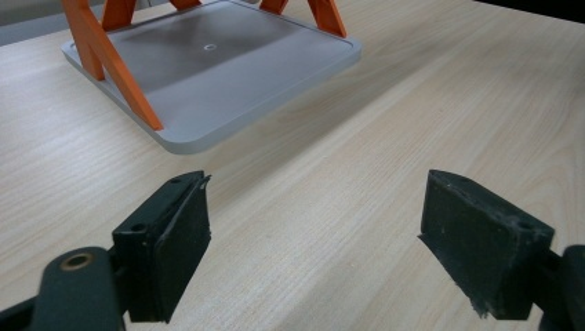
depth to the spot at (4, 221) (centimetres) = 17.6
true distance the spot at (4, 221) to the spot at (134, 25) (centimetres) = 28.6
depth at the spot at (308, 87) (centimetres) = 28.5
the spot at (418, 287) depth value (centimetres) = 15.1
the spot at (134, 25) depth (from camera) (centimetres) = 37.1
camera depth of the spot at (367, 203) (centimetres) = 18.9
